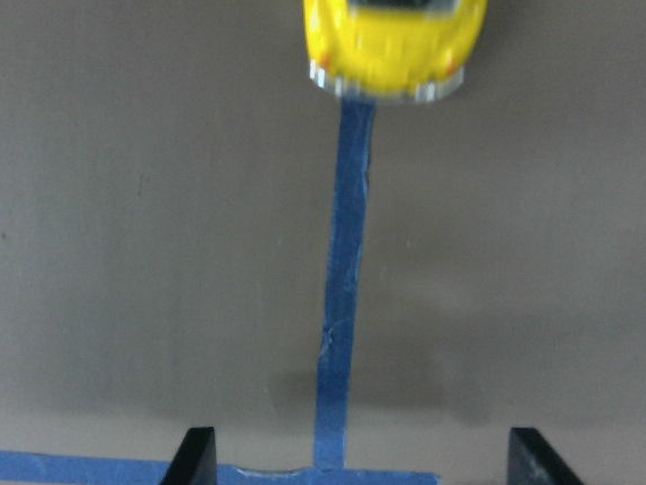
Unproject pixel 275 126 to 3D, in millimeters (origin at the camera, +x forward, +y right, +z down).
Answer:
(162, -15, -36)

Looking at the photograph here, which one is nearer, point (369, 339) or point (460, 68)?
point (460, 68)

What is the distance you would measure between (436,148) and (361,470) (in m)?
0.111

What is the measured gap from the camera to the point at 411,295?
0.171 meters

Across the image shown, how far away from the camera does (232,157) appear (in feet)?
0.534

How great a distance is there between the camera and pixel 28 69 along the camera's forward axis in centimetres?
15.7

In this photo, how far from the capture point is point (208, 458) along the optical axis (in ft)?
0.443

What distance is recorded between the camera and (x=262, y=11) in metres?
0.157

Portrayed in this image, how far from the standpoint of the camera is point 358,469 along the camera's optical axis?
18.0 cm

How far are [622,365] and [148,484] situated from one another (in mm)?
167

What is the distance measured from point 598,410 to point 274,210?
5.14 inches

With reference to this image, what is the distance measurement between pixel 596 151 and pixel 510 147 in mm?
28

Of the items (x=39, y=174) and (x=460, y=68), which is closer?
(x=460, y=68)

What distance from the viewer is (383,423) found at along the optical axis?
0.178 meters

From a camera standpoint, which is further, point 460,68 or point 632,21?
point 632,21

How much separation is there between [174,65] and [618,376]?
17.7 centimetres

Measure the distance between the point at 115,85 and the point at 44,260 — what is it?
59 millimetres

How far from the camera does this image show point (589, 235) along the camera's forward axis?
171mm

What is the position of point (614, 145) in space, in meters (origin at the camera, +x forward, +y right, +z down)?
(0.167, 0.092, -0.031)

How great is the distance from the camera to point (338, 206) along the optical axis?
0.545ft

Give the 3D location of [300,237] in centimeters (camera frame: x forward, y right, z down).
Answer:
(16.7, -0.7, -0.1)
